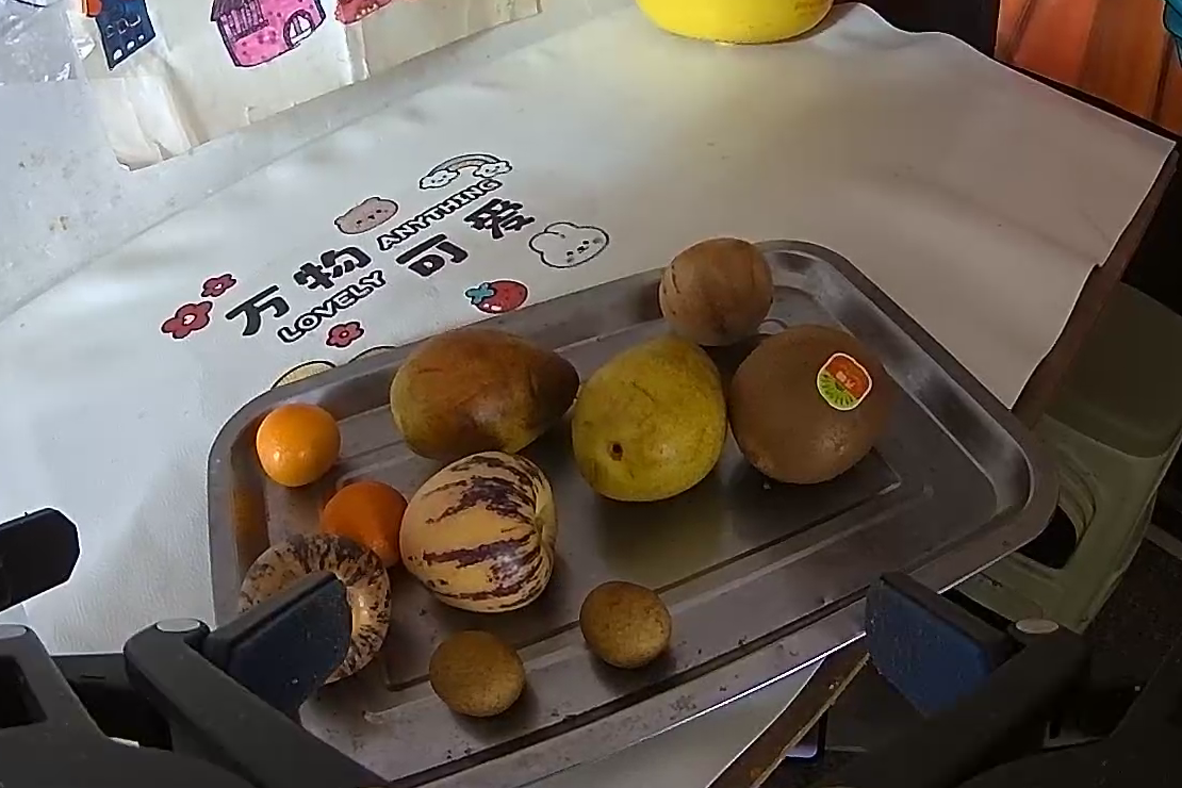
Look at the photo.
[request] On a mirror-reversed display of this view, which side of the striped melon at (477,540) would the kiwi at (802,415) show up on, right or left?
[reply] Left.
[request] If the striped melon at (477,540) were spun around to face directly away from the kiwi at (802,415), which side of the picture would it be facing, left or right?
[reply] Left.
